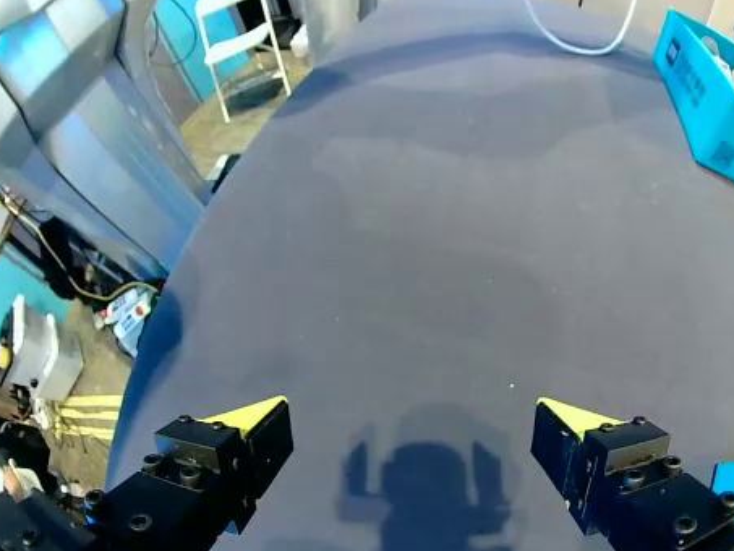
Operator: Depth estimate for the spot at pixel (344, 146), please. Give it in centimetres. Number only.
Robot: 40.9
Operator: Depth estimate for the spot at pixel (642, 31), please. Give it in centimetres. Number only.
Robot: 47.9
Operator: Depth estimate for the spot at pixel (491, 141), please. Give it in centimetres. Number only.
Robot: 36.9
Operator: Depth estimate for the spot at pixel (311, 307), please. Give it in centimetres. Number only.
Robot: 32.0
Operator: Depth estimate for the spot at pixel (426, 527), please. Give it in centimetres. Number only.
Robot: 21.5
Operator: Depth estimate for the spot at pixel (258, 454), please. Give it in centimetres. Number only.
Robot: 9.0
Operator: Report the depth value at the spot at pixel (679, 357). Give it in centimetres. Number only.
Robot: 21.5
